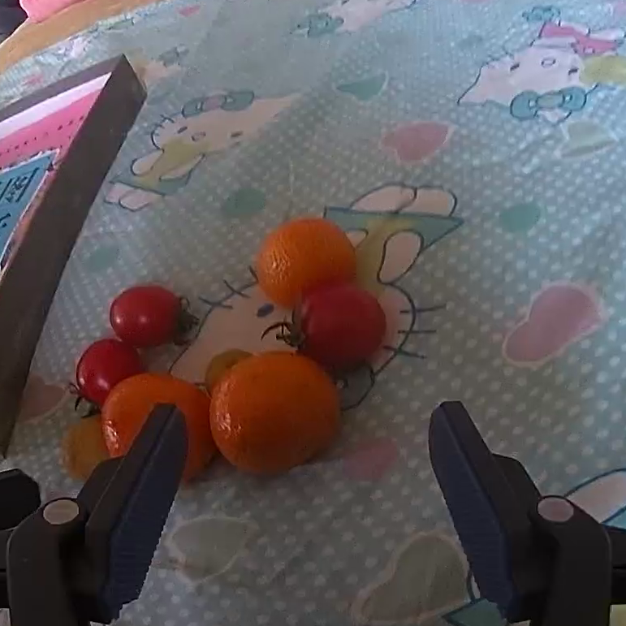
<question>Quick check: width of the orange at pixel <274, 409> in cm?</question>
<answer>4.1 cm</answer>
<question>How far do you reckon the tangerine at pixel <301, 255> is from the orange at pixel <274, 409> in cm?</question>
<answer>6.1 cm</answer>
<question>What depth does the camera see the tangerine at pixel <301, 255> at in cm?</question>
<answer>18.3 cm</answer>
